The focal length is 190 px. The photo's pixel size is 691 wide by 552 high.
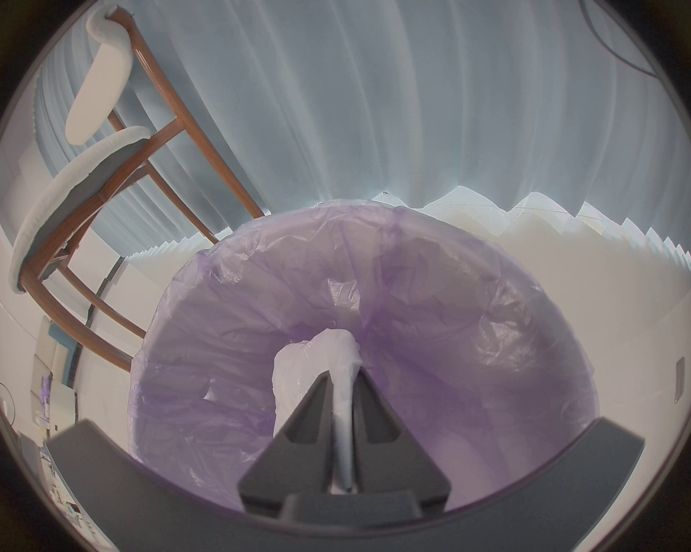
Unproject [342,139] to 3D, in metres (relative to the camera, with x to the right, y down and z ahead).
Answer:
(-0.003, -0.259, 0.305)

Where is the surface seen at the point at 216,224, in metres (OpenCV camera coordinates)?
(-0.460, -0.188, 0.577)

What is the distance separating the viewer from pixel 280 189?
1.453 ft

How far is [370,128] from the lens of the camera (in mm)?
309

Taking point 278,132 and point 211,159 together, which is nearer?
point 211,159

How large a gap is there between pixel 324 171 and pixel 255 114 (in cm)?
21.0

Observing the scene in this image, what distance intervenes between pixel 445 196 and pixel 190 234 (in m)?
1.048

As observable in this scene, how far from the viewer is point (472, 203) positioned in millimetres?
365

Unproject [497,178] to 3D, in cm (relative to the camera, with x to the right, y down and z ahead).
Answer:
(31.7, -20.2, 28.7)

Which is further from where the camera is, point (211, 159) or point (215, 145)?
point (215, 145)

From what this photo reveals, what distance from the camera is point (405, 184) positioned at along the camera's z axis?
361 mm

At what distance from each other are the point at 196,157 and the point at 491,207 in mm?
732

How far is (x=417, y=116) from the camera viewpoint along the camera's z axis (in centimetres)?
22.7

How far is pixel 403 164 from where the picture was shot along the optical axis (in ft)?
1.076

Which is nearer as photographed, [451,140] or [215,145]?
[451,140]

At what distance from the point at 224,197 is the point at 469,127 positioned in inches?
25.00

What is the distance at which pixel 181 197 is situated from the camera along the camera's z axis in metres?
0.478

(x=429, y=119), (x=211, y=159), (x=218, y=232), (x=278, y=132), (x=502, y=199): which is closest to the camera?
(x=429, y=119)

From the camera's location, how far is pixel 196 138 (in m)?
0.229

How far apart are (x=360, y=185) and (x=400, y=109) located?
0.589ft

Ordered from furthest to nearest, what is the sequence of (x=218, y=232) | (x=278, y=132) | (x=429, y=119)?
(x=218, y=232)
(x=278, y=132)
(x=429, y=119)

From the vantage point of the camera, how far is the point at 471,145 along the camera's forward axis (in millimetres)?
289

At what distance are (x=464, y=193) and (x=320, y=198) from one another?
388mm
